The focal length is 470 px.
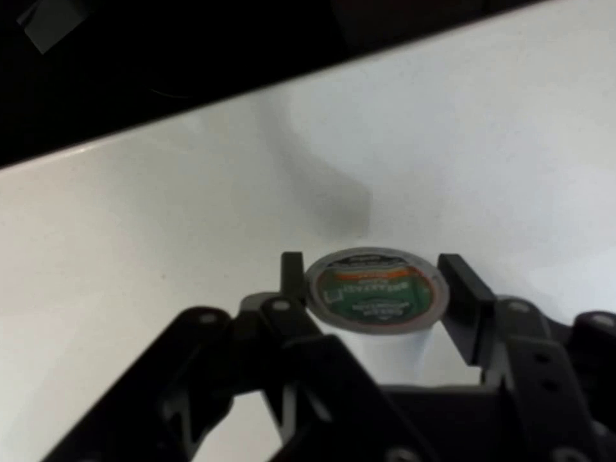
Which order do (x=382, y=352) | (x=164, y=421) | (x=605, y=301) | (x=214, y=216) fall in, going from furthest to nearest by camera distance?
1. (x=605, y=301)
2. (x=214, y=216)
3. (x=382, y=352)
4. (x=164, y=421)

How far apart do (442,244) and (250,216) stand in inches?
3.01

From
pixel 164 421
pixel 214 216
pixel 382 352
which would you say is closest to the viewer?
pixel 164 421

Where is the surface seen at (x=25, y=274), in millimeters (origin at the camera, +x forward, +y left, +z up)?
(185, 115, -18)

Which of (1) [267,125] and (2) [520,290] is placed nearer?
(1) [267,125]

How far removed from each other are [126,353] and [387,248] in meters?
0.121

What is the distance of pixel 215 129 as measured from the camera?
168 millimetres

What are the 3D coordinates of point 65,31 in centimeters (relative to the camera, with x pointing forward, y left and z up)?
(87.1, 45.9, 37.8)

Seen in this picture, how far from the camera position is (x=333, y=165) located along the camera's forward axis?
0.576ft

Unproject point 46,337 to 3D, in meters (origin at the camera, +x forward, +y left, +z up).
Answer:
(0.196, 0.112, -0.046)

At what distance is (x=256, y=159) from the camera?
0.173 meters

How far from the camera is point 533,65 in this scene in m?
0.166

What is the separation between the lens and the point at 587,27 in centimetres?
16.3

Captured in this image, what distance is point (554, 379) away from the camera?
0.092 metres

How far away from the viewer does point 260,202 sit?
0.588 feet

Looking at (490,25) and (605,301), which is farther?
(605,301)

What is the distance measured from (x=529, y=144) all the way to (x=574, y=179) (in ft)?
0.076

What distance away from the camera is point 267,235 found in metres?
0.184

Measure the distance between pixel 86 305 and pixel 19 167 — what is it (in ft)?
0.199

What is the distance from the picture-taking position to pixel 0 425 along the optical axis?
21.1 centimetres

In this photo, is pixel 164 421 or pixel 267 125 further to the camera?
pixel 267 125

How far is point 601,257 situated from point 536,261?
2.6cm

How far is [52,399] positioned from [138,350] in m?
0.049
